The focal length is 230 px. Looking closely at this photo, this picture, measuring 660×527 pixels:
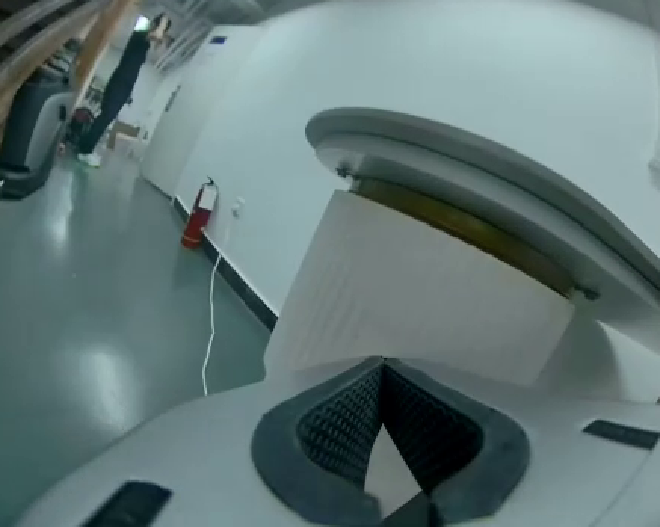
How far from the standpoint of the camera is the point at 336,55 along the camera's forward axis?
3.365 feet

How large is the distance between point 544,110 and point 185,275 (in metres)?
1.741

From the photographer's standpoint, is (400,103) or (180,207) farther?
(180,207)

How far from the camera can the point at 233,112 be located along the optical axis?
5.074 ft

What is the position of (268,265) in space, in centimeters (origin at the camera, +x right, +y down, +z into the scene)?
(-30.2, 0.8, 112.4)

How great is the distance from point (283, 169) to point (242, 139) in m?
0.558

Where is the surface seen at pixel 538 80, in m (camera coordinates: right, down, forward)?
(0.728, -0.683, 0.459)

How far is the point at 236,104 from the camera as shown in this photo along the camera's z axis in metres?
1.541

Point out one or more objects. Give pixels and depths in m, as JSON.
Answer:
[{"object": "curved white counter", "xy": [529, 189], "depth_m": 0.101}]

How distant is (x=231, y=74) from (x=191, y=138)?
68.7 centimetres

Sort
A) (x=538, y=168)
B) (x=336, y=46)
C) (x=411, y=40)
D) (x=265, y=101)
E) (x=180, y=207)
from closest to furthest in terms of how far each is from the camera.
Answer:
(x=538, y=168) < (x=411, y=40) < (x=336, y=46) < (x=265, y=101) < (x=180, y=207)

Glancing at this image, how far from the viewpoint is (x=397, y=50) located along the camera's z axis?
2.636 ft

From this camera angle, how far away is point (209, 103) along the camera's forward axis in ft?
5.869

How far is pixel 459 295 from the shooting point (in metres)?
0.101

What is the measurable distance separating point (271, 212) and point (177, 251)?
0.692 meters

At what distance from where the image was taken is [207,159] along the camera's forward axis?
1650mm

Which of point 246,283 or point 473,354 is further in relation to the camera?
point 246,283

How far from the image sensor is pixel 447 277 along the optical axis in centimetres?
10.4
